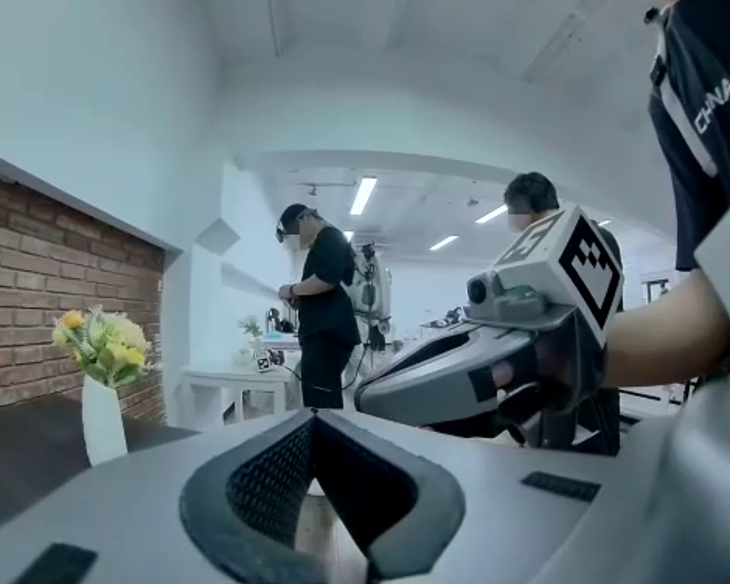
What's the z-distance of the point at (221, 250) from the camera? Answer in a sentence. The depth is 1.42 m.
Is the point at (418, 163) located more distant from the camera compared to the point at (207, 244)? yes
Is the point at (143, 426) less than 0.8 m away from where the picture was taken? yes
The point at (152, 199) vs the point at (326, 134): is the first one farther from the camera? no
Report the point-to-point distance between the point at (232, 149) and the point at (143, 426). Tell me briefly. About 1.63 m, straight-line.
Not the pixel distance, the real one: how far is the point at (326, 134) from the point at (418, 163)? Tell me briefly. About 0.66 m apart.
